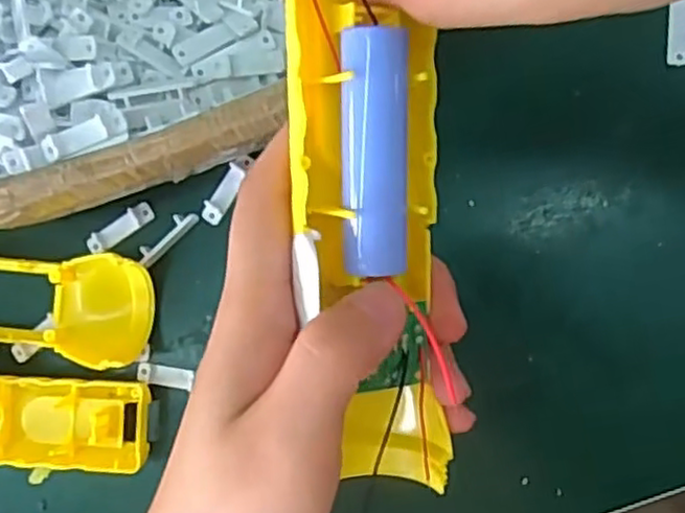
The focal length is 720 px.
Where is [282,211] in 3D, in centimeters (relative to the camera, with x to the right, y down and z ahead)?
(-1.7, -1.3, 20.4)

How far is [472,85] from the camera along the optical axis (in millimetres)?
326

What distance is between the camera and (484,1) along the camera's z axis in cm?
17.0

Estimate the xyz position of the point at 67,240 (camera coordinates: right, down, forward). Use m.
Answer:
(-0.138, -0.008, 0.367)

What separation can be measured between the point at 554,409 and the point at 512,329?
0.041 meters

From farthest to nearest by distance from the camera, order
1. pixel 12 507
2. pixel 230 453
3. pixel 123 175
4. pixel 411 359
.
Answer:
1. pixel 12 507
2. pixel 123 175
3. pixel 411 359
4. pixel 230 453

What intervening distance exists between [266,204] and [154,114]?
119mm

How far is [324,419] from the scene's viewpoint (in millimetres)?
181

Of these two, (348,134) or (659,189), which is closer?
(348,134)

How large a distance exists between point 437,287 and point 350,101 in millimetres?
62

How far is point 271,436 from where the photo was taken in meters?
0.179

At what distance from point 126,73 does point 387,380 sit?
7.00 inches

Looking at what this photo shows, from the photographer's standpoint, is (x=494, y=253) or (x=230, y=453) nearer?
(x=230, y=453)

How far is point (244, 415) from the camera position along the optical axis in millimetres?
184

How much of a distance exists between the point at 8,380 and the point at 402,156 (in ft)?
0.828

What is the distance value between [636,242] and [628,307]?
0.030 m

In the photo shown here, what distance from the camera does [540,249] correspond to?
1.082 ft

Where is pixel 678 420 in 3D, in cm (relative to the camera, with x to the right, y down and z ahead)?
(15.0, 7.3, 31.5)

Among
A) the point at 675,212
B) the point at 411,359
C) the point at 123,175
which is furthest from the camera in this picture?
the point at 675,212

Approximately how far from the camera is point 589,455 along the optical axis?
32.3 centimetres

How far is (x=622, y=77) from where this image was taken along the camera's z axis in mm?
323

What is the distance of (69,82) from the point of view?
0.304 meters
